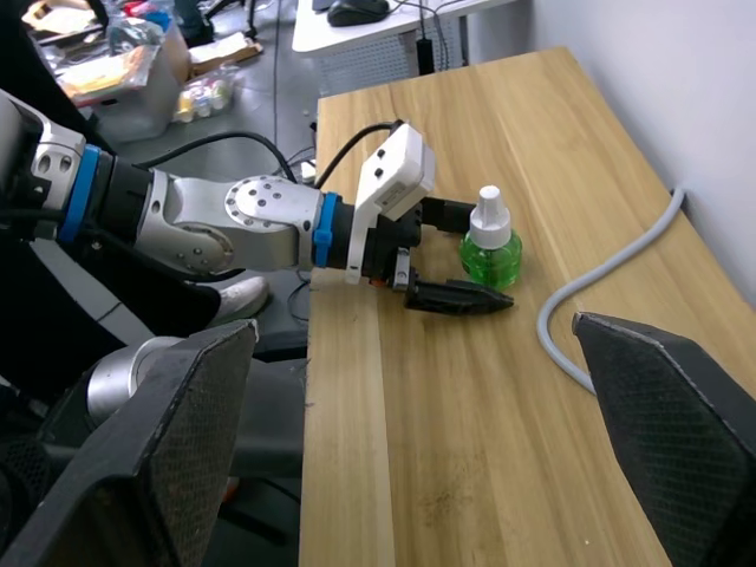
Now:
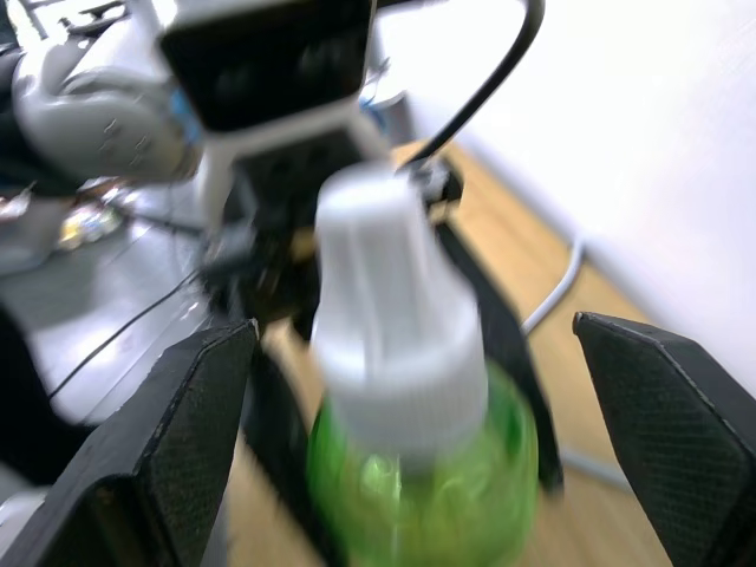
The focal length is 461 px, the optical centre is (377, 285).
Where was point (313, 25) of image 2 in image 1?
moved
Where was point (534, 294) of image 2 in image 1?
[617, 236]
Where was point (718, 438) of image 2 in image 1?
on the gripper
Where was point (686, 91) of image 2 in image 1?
out of view
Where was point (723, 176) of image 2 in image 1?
out of view
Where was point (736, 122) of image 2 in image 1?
out of view
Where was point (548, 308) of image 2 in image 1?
[629, 252]
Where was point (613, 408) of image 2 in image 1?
on the gripper
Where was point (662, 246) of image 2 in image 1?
out of view
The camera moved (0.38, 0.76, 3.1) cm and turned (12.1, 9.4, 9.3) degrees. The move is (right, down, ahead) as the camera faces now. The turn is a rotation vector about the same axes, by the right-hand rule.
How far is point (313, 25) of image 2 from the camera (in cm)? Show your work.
Same point in image 1: it moved, so can't triangulate
Depth by eye ≈ 10.1 cm
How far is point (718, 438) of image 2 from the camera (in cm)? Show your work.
Same point in image 1: it moves with the camera, so can't triangulate
Depth by eye ≈ 6.2 cm
